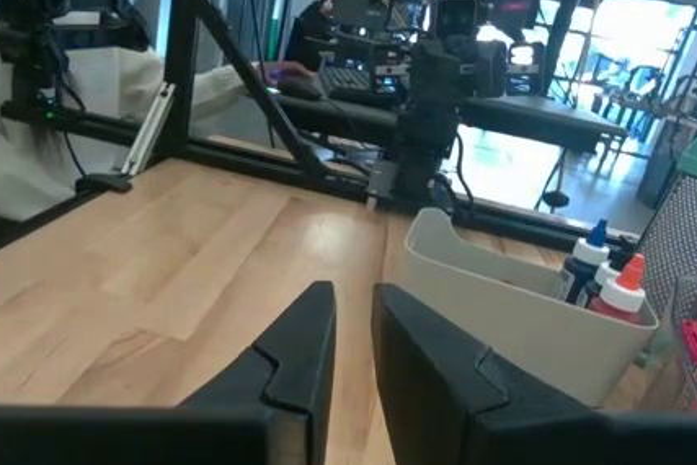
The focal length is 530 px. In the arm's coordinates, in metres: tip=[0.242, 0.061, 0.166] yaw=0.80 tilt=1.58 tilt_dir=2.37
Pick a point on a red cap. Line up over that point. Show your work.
Red cap: pixel (630, 279)
Going straight down, the gripper lands: below the picture
Offset right in the picture ≈ 0.242 m
Offset up in the picture ≈ 0.250 m
Picture right, in the arm's axes = (cos(yaw), sin(yaw)) = (cos(0.80), sin(0.80)) = (0.697, 0.717)
Picture up, in the arm's axes = (-sin(yaw), cos(yaw)) = (-0.717, 0.697)
Move = offset right × picture right + offset up × picture up = 0.242 × (0.697, 0.717) + 0.250 × (-0.717, 0.697) = (-0.011, 0.348) m
Target = tip + move = (0.242, 0.061) + (-0.011, 0.348) = (0.231, 0.409) m
Length of the move = √((-0.011)² + 0.348²) = 0.348 m
Lined up before the move (within 0.02 m)? 0.348 ≥ 0.02, so no
